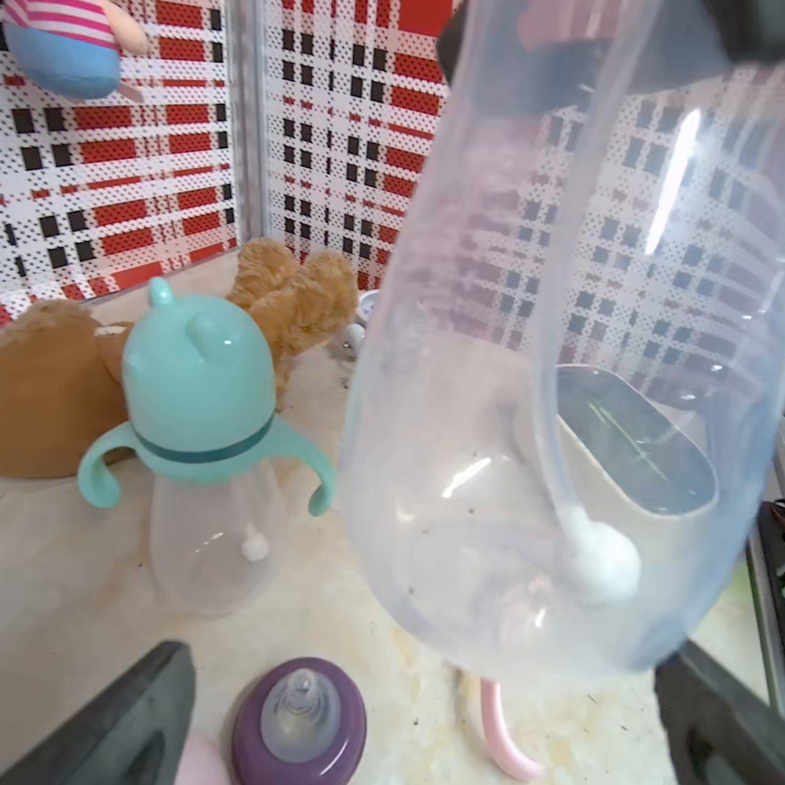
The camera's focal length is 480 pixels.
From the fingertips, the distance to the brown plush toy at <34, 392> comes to thirty-four centimetres.
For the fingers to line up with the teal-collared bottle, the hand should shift ten centimetres to the left.
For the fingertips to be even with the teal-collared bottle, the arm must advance thirteen centimetres.
